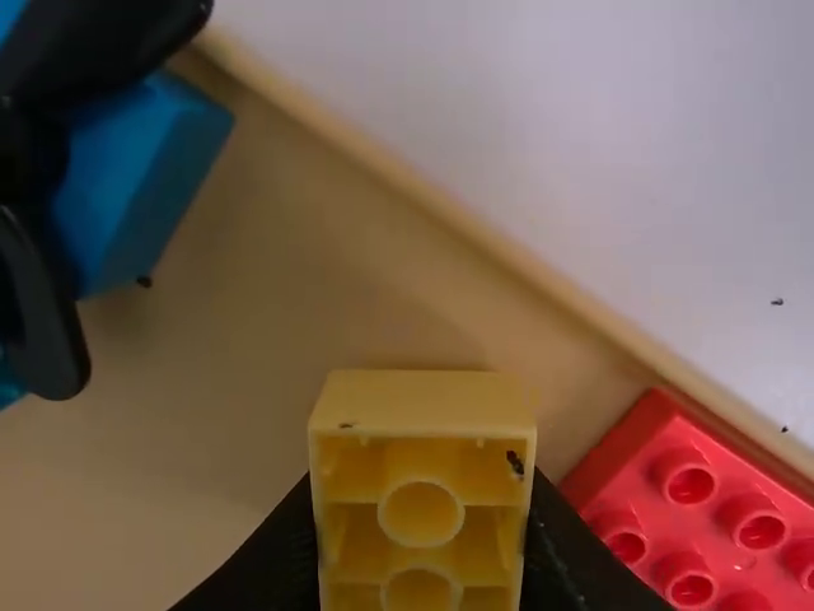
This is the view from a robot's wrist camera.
Give me the in-plane correction for aiming the gripper at the brown wooden tray near (319, 281). Report lengths in inches. Number only. Use signs: + is right and down. -> (-0.7, -1.5)
What's the tool-frame vertical offset between the gripper's line and the hollow yellow plastic block near (422, 405)? Report lengths in inches. Number only. Use signs: + is down. -> -1.0
Along the direction of approach, how far does the brown wooden tray near (319, 281) lie ahead of the tips? Report lengths in inches. Number only. -> 0.5
